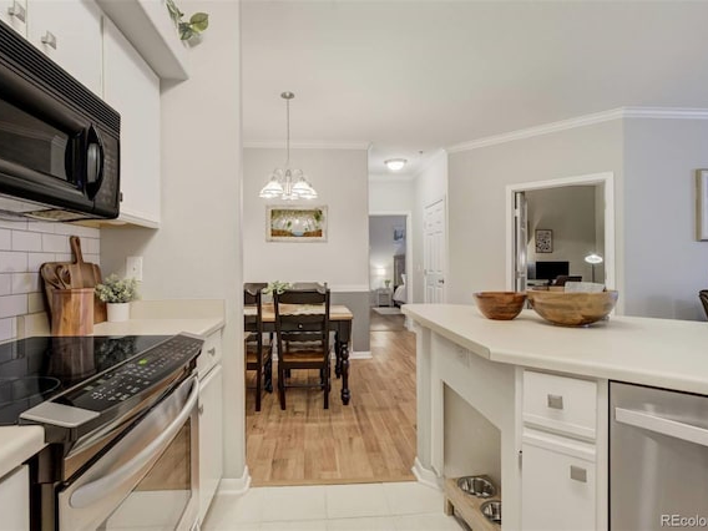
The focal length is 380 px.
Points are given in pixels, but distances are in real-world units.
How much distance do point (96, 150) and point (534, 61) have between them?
3.01 metres

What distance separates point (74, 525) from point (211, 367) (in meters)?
1.00

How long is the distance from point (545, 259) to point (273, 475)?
20.5 ft

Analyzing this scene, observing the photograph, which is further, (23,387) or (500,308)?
(500,308)

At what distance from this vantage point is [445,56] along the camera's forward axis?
2768 mm

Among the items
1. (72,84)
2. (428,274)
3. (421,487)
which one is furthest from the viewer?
(428,274)

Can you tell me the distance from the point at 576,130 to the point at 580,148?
0.67 feet

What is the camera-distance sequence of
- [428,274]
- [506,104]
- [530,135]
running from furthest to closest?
[428,274], [530,135], [506,104]

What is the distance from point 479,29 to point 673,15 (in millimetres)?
1175

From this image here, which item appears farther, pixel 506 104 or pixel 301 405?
pixel 506 104

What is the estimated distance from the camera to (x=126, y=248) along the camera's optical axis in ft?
5.92

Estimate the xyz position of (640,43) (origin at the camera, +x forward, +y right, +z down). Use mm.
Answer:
(2686, 1975, -1540)

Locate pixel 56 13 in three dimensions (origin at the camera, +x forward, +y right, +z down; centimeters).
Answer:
(108, -87, -74)

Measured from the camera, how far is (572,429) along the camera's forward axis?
1.02m

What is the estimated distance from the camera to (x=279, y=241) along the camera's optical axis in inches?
185

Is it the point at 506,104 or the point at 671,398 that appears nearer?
the point at 671,398

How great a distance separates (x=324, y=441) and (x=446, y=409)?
102 cm

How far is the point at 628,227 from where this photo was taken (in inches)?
151

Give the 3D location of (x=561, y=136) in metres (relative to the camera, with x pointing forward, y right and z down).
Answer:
(4.18, 2.24, -1.40)

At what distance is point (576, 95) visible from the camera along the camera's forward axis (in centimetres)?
348

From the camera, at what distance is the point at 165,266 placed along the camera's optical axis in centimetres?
182

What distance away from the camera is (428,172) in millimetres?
5925

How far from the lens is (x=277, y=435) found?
2.51 m
